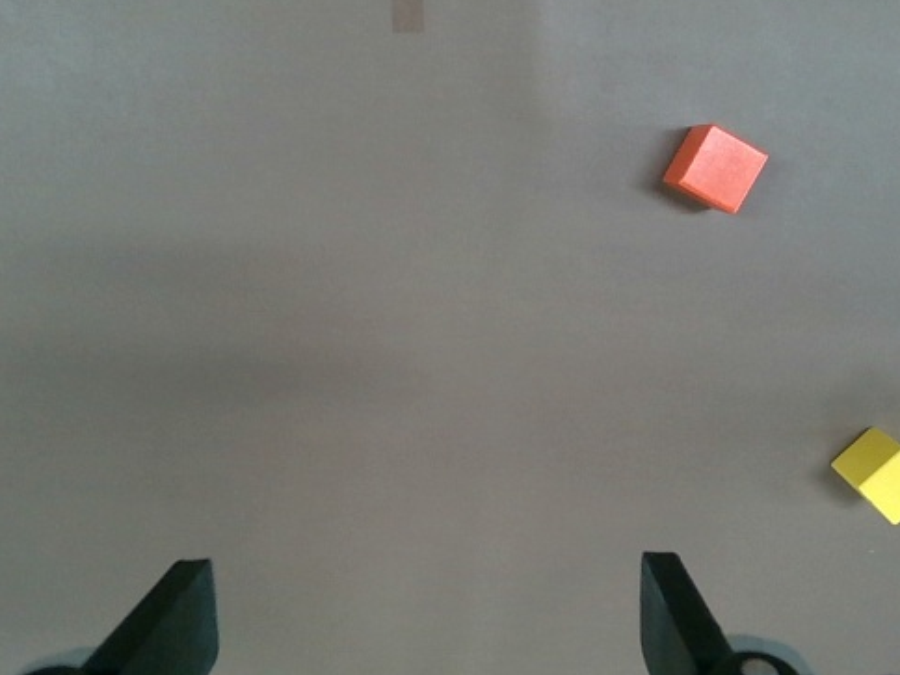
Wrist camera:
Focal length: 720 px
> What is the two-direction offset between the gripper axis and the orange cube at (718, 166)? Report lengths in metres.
right by 0.18 metres and up by 0.12 metres
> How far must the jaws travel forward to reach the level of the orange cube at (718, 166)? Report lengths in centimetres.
37 centimetres
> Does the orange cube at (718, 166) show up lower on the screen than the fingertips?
no
